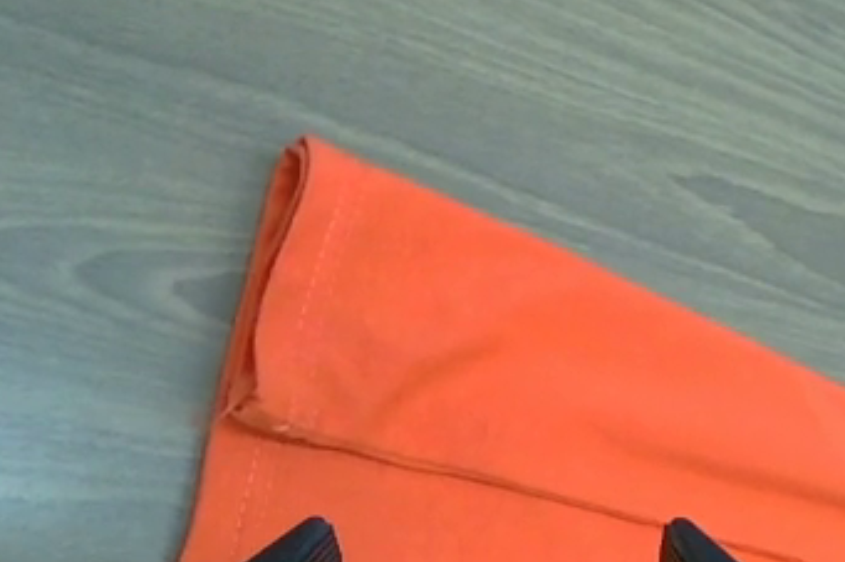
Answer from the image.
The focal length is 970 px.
The fingertips would draw even with the cloth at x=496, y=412 after a forward move of 10.7 cm.
The lateral shift required before the jaws line up with the cloth is 0.6 cm left.
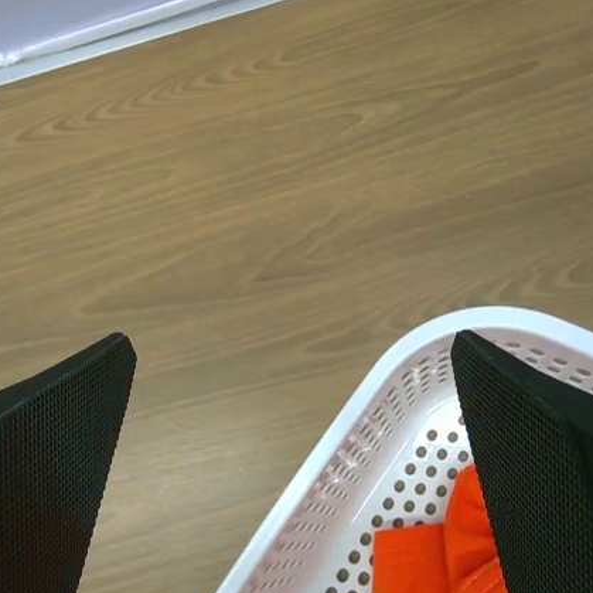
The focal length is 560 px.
The lateral shift required before the jaws line up with the cloth at x=428, y=566 is 6.9 cm right.
